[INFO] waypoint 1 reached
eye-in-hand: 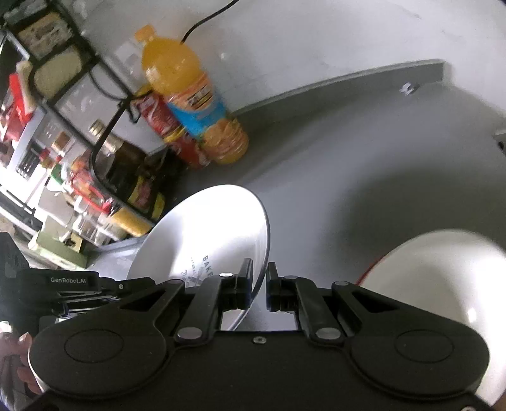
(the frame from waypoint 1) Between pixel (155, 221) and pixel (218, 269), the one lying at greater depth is pixel (155, 221).
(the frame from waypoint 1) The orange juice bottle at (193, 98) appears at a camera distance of 31 centimeters.
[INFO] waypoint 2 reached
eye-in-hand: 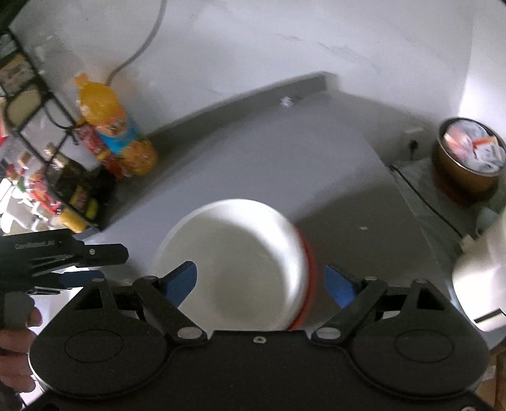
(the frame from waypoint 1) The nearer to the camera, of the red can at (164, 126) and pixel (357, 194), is pixel (357, 194).
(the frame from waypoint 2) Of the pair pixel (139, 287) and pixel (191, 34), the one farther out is pixel (191, 34).
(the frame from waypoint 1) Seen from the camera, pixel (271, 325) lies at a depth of 25 centimeters.
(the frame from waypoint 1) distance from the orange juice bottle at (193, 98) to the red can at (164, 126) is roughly 10 centimeters
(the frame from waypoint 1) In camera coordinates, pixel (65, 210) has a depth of 40 centimeters.
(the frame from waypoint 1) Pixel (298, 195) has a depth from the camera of 33 centimeters.
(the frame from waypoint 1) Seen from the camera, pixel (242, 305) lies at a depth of 10 centimeters.
